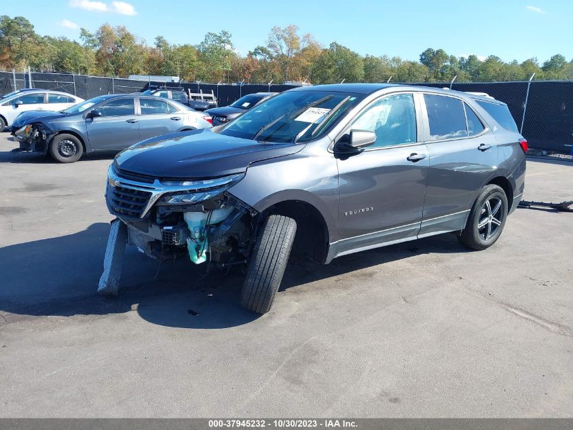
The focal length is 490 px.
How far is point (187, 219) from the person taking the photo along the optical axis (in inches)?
151

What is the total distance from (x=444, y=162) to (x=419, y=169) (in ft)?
1.34

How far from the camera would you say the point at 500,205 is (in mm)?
6060

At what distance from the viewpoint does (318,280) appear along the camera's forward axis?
16.4ft

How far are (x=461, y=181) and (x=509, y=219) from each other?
2799 mm

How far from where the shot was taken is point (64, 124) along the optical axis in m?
11.4

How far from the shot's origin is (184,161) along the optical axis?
3.96 m

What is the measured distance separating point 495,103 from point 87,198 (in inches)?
250

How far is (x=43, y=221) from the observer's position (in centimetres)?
668

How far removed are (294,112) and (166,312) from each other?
2256mm

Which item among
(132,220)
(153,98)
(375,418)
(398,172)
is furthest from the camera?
(153,98)

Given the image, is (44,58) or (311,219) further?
(44,58)

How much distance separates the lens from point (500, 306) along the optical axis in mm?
4513

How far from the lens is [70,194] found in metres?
8.33

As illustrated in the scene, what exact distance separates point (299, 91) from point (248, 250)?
2101 millimetres

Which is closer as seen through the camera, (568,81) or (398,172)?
(398,172)

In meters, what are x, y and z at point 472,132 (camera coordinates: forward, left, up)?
(5.68, -2.15, 0.95)

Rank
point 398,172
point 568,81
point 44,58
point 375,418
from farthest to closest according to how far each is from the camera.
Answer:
1. point 44,58
2. point 568,81
3. point 398,172
4. point 375,418

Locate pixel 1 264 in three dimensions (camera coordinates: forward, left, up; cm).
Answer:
(506, 294, -51)

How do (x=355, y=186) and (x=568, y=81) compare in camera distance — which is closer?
(x=355, y=186)

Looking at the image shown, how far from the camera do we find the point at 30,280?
468 cm

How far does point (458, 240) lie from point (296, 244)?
2.57m

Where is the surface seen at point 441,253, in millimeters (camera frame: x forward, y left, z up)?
(6009, -1900, -466)
